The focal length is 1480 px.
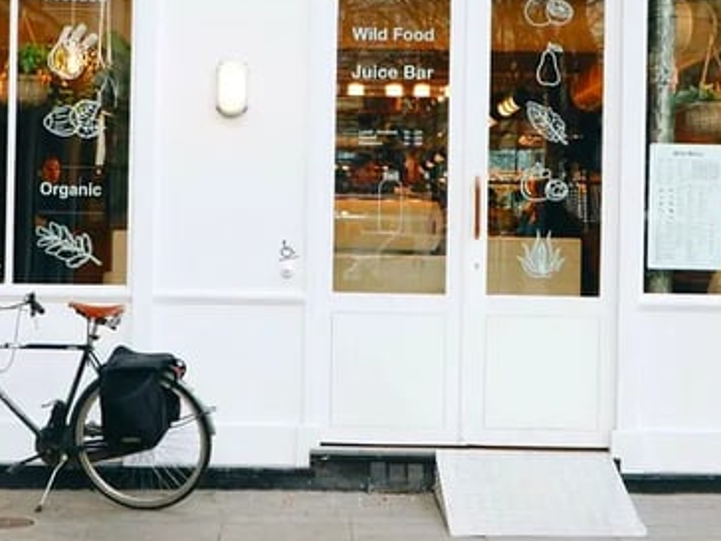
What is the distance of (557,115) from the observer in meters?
8.86

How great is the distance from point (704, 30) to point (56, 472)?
462cm

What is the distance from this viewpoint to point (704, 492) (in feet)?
28.9

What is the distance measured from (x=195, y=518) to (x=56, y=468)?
0.85m

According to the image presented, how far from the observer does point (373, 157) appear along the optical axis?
8.85 metres

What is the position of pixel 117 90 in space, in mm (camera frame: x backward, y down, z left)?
(-8869, -1086, 1462)

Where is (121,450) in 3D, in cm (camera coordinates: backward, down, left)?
(-828, 100, 132)

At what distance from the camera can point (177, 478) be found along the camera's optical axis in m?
8.68

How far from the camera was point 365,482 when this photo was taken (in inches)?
347

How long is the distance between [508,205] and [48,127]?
280cm

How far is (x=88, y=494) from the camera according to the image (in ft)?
28.7

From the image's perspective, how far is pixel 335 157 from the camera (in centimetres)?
882

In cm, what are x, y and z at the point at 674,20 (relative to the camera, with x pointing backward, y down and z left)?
(-886, -151, -191)

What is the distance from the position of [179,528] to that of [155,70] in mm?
2670

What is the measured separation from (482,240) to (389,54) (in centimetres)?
125

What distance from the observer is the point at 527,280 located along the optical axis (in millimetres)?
8854

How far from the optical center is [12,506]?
331 inches

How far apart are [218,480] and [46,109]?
2.44 m
